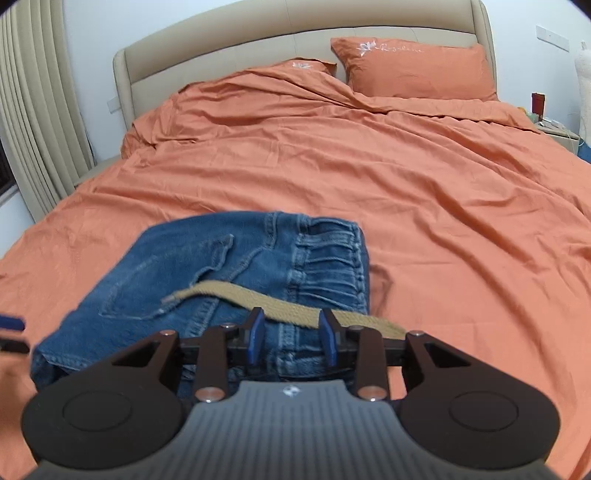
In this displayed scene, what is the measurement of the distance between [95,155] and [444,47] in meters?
2.14

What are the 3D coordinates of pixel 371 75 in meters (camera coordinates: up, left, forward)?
(0.627, -0.287, 0.838)

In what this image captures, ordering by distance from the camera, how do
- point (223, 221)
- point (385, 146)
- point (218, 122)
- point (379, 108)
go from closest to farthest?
1. point (223, 221)
2. point (385, 146)
3. point (379, 108)
4. point (218, 122)

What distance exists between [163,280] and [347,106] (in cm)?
76.2

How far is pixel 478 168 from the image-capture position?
362 mm

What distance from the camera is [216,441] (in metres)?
0.04

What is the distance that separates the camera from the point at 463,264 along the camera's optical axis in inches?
9.65

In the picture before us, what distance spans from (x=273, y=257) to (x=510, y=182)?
37.8 cm

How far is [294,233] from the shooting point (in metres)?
0.26

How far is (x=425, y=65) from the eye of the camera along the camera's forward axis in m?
0.77

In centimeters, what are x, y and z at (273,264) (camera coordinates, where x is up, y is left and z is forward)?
(-1.3, 1.7, 23.8)

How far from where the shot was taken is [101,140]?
144.4 cm

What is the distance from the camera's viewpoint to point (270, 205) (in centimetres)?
39.5

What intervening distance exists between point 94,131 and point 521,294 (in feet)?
7.04

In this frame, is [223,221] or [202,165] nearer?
[223,221]

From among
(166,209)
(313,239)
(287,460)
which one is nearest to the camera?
(287,460)

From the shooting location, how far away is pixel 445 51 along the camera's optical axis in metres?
0.76

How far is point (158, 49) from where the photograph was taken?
1019 mm

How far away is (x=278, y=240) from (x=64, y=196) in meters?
1.62

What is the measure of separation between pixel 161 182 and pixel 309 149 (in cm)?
33.1

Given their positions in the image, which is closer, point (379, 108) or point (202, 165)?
point (202, 165)

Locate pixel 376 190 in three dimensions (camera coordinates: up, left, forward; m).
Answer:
(0.083, -0.121, 0.382)

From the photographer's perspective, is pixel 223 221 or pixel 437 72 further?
pixel 437 72
